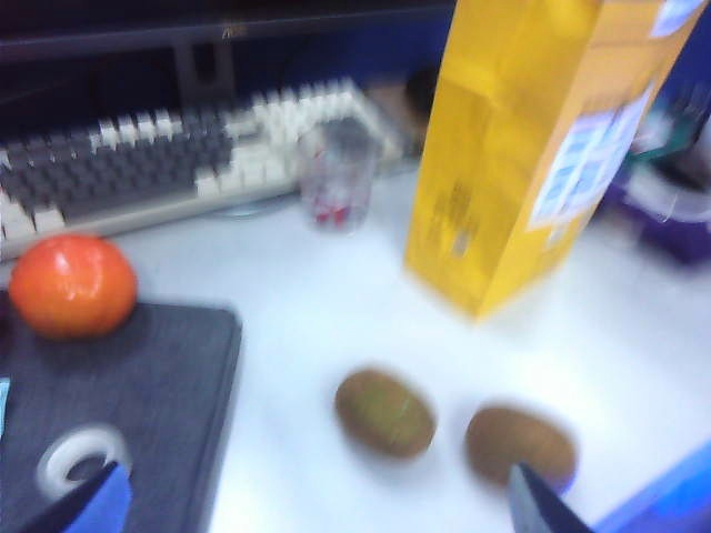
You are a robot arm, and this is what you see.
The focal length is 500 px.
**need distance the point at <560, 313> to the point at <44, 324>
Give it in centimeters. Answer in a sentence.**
The actual distance between the point at <560, 313> and the point at <44, 324> is close to 41.0cm.

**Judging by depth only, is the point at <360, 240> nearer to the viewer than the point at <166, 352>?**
no

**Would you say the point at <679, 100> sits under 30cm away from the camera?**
no

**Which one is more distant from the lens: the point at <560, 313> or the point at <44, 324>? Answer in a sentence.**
As for the point at <560, 313> and the point at <44, 324>, the farther away is the point at <560, 313>.

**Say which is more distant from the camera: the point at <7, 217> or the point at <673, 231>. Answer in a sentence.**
Of the two, the point at <7, 217> and the point at <673, 231>, the farther is the point at <673, 231>.

